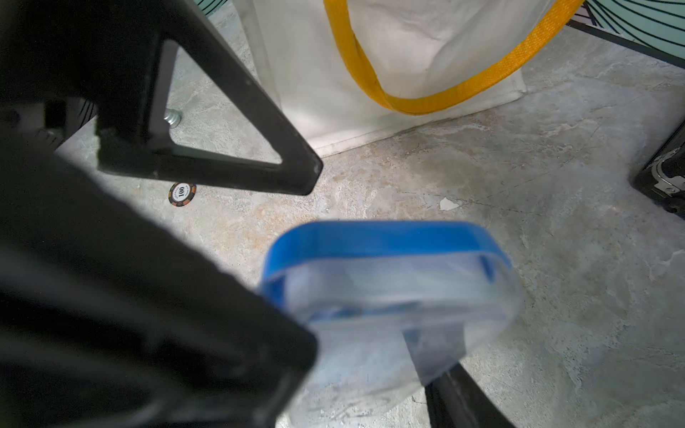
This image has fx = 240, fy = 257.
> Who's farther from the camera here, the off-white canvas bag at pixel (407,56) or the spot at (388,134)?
the spot at (388,134)
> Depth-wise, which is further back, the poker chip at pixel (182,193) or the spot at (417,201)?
the poker chip at pixel (182,193)
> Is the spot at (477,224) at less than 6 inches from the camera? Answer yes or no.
no
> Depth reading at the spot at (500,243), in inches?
approx. 10.4 inches
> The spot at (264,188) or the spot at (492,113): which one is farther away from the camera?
the spot at (492,113)
